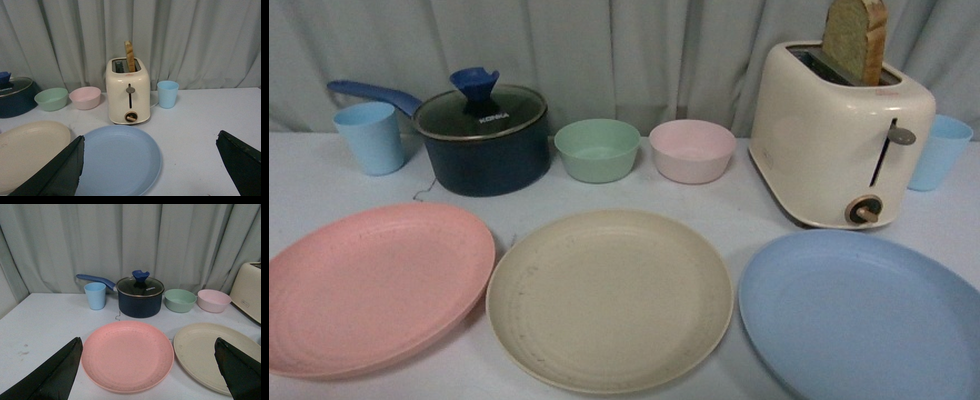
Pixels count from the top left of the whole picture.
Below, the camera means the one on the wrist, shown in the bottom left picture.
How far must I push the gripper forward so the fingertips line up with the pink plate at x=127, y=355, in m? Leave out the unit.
0.22
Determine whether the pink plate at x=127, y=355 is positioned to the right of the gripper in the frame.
no
